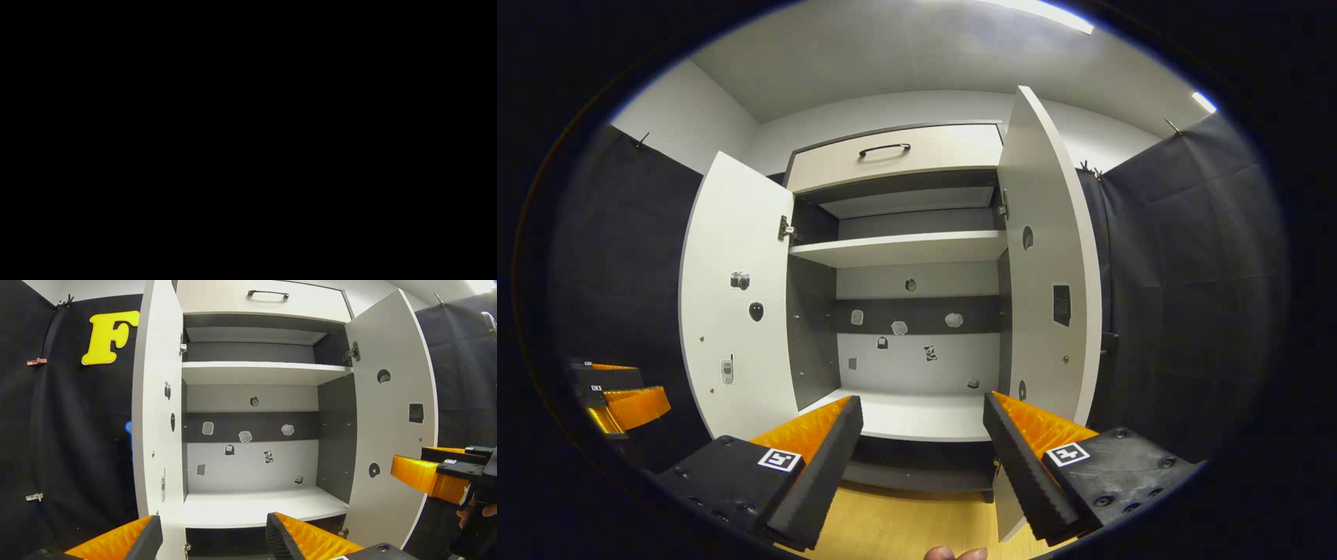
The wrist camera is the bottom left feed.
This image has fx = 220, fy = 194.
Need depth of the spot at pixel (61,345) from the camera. 56.3 cm
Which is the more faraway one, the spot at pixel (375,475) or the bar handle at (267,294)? The bar handle at (267,294)
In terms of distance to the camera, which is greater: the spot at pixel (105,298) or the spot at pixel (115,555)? The spot at pixel (105,298)
